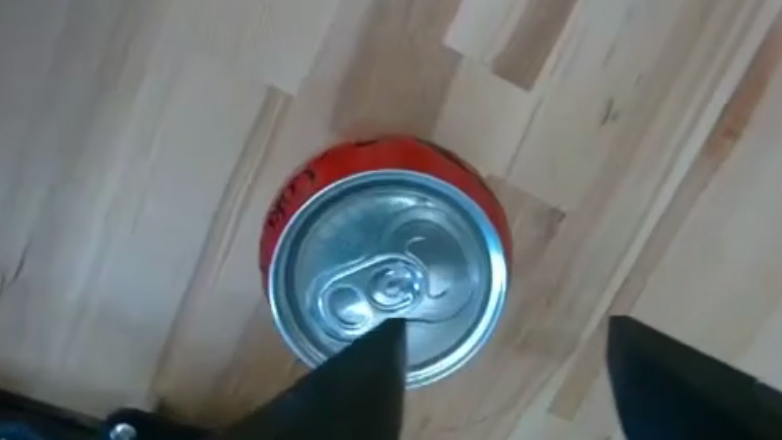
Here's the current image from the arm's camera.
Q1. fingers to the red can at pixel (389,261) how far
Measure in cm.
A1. 3.4 cm.

